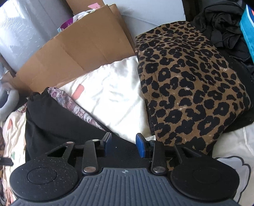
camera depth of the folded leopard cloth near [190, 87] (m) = 0.158
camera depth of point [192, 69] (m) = 0.168
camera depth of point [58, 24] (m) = 0.426
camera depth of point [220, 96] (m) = 0.137
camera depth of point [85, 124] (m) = 0.264
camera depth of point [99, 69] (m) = 0.385
